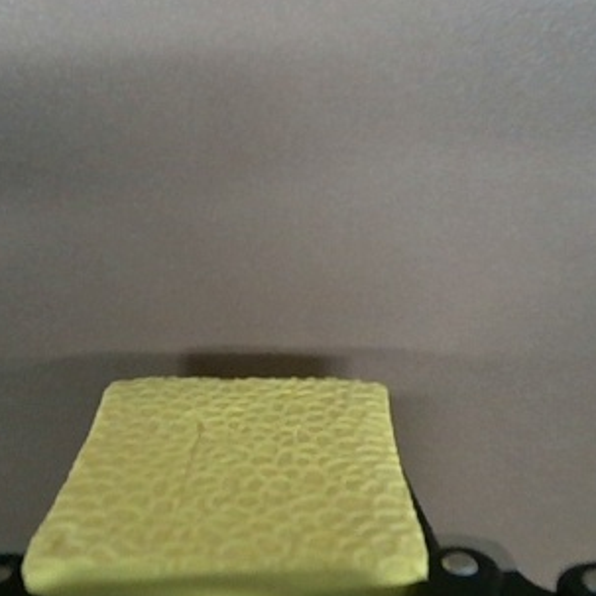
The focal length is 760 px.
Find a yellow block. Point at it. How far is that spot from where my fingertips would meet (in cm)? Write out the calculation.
Where the fingertips would meet: pixel (245, 488), depth: about 16.4 cm
Yellow block: pixel (233, 534), depth: about 10.8 cm
Ahead = object depth - fingertip depth = 10.8 - 16.4 = -5.6 cm
Right of the fingertips: about 0.2 cm
Down from the fingertips: about -1.4 cm
Total distance = sqrt(ahead^2 + right^2 + down^2) = sqrt((-5.6)^2 + 0.2^2 + (-1.4)^2) = 5.8 cm
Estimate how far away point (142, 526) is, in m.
0.110
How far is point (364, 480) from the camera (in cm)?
12.1
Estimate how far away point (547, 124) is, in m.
0.165
